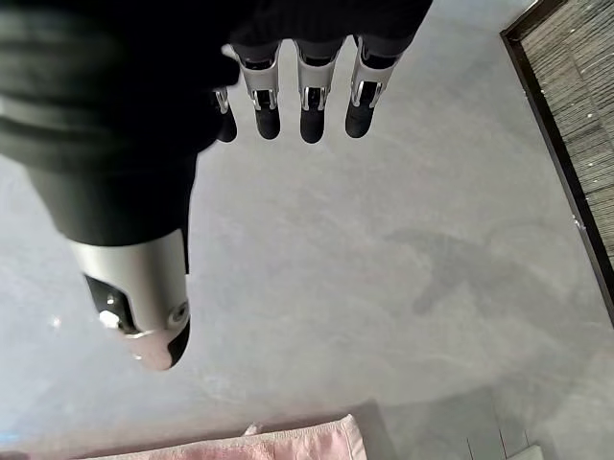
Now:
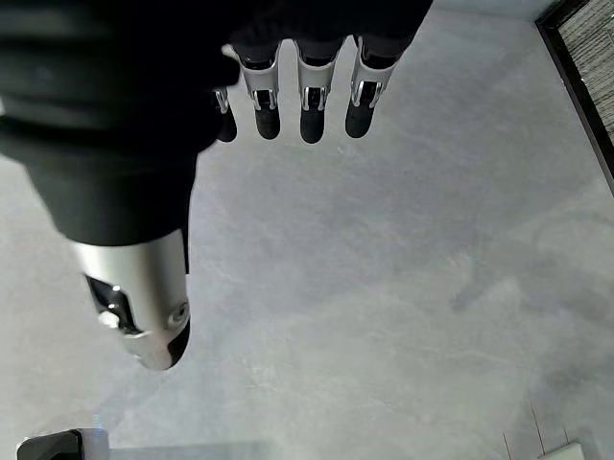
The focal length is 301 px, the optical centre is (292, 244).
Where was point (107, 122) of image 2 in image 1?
on the gripper
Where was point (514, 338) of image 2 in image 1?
[477, 341]
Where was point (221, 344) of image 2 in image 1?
hidden
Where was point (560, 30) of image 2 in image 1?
[523, 42]
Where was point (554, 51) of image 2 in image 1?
[517, 62]
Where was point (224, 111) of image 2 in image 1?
on the gripper
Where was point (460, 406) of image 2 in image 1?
[424, 412]
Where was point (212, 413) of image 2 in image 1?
[157, 430]
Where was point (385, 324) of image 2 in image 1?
[350, 327]
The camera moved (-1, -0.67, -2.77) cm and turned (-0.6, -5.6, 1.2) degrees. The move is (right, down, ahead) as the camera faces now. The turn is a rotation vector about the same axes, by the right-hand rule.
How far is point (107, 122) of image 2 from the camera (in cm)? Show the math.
Match in image 1: it moves with the camera, so can't triangulate
Depth ≈ 4.8 cm
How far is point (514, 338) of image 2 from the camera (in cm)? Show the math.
Match in image 1: (477, 341)
Lens distortion: small
Without the rotation = (477, 341) rotated by (0.6, 5.6, -1.2) degrees = (522, 340)
Parallax in x = 522 − 514 = 8 px, too small to triangulate
Depth ≈ 44.1 cm
